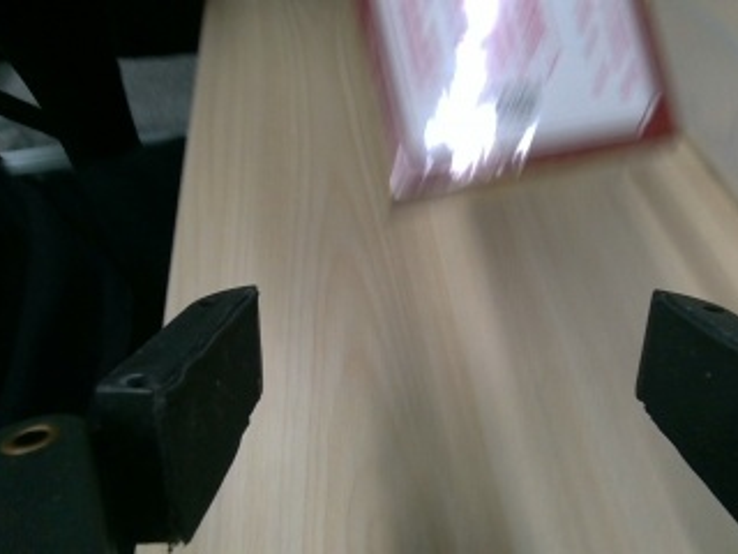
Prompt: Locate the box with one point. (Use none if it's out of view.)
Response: (524, 93)

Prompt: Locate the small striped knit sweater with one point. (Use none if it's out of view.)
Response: none

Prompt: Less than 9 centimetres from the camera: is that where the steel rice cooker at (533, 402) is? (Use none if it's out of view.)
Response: none

